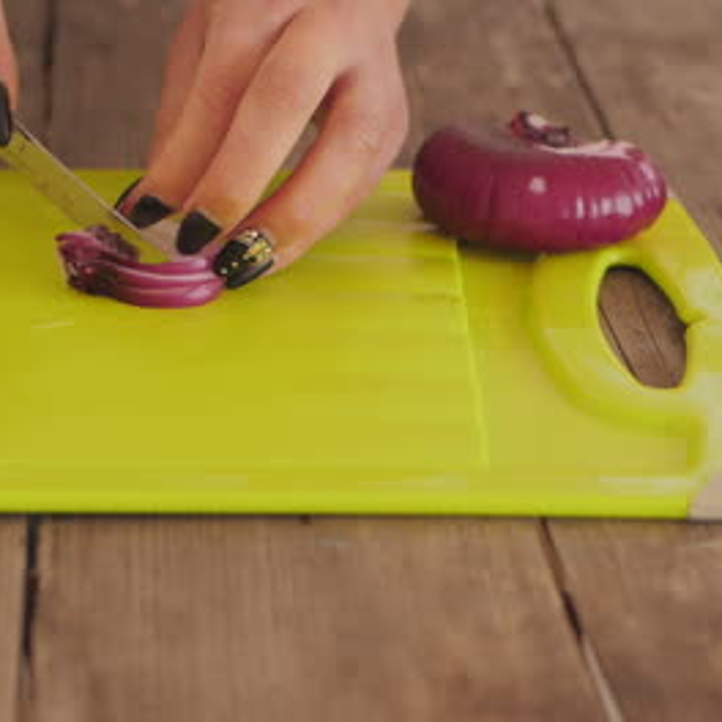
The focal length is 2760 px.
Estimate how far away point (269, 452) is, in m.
0.767
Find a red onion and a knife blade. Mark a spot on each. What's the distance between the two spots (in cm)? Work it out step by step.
Red onion: pixel (534, 187), depth: about 85.3 cm
Knife blade: pixel (58, 181), depth: about 86.0 cm
Difference in the image plane: about 14.7 cm
Depth difference = 86.0 - 85.3 = 0.7 cm
Total distance = sqrt(difference in the image plane^2 + depth difference^2) = sqrt(14.7^2 + 0.7^2) = 14.7 cm
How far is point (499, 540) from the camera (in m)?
0.746
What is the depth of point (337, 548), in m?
0.740
